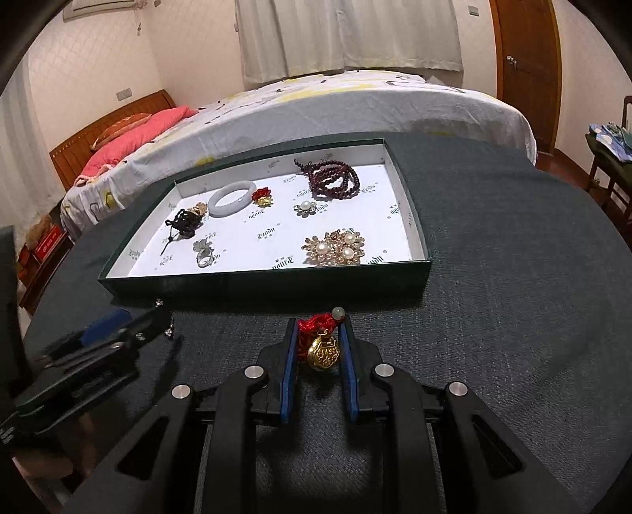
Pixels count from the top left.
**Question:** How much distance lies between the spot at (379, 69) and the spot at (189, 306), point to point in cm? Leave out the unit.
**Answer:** 187.8

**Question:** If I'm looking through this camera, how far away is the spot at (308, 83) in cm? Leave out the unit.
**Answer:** 91.1

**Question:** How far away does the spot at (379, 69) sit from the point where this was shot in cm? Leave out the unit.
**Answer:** 127.3

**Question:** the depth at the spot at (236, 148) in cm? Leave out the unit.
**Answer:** 52.1

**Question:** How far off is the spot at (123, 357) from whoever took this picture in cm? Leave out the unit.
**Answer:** 8.3

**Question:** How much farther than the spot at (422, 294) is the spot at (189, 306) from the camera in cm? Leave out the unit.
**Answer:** 3.1

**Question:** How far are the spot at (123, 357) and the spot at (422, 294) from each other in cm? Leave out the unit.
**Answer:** 18.3

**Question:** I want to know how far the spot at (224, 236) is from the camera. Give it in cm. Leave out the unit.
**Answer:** 24.2

